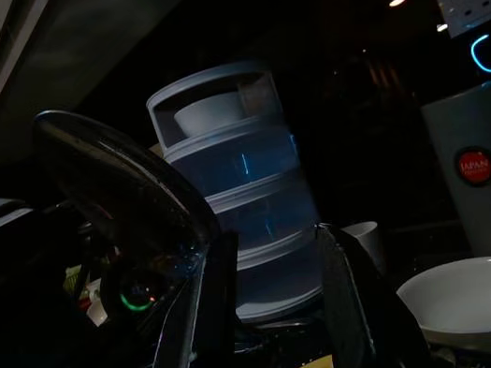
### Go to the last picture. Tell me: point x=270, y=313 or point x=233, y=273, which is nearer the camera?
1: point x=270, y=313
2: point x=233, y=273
2: point x=233, y=273

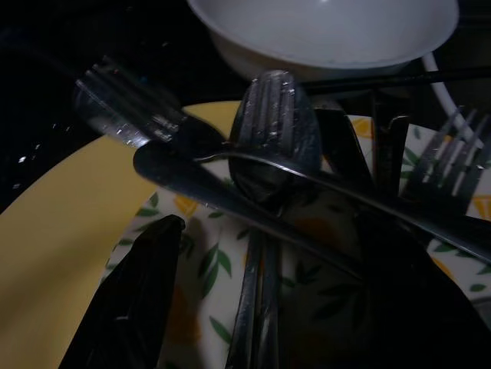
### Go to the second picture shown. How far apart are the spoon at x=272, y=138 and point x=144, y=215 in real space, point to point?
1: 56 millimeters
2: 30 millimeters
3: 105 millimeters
1: 56 millimeters

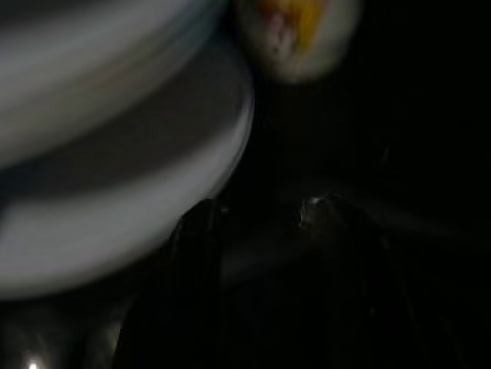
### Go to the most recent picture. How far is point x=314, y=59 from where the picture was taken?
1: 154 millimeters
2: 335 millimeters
2: 335 millimeters

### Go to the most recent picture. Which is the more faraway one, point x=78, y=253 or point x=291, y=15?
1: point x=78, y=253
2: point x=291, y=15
2: point x=291, y=15

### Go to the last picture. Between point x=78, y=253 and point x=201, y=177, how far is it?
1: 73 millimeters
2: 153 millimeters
1: 73 millimeters

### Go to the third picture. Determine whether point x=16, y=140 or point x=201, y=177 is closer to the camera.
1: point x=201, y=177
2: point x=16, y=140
2: point x=16, y=140

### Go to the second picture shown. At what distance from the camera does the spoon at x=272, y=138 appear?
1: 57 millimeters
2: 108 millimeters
2: 108 millimeters

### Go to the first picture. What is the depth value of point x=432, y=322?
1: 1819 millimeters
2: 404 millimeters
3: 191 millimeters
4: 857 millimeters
2: 404 millimeters

